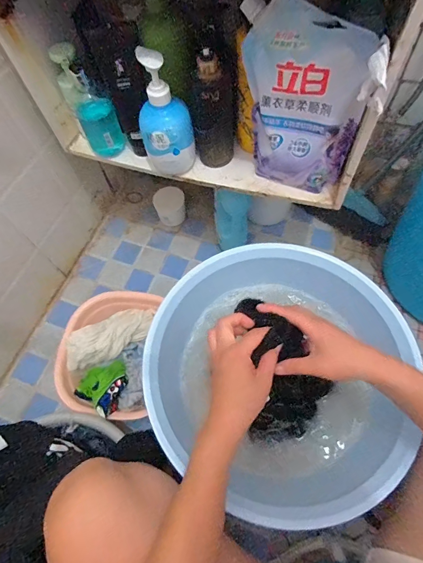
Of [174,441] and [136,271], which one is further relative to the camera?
[136,271]

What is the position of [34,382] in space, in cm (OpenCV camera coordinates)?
(-42.4, 24.2, 76.3)

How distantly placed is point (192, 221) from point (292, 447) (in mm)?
656

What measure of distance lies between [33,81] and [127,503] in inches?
25.78

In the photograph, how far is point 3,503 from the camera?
0.554 m

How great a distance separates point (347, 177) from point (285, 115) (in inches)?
5.20

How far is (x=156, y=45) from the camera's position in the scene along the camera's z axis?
18.74 inches

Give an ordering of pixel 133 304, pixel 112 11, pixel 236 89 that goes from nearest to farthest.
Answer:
pixel 112 11 → pixel 236 89 → pixel 133 304

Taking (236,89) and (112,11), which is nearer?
(112,11)

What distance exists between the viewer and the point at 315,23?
0.385 metres

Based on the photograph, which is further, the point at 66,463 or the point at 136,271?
the point at 136,271

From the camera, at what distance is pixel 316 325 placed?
382 mm

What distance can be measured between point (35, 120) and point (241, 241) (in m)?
0.560

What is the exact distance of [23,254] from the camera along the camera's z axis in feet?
2.435

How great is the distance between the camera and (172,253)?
3.027 feet

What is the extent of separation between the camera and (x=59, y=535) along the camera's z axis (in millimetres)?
305

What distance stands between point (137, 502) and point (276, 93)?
54.6 centimetres

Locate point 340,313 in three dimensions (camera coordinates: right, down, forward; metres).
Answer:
(0.234, 0.058, 0.576)

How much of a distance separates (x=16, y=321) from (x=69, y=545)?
0.606 metres

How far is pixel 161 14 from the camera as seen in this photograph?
44.9 cm

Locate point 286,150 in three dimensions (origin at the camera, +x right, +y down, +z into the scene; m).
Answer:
(0.120, -0.209, 0.508)

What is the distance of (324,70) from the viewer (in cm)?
41.4

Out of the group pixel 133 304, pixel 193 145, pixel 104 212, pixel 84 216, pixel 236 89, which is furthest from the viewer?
pixel 104 212
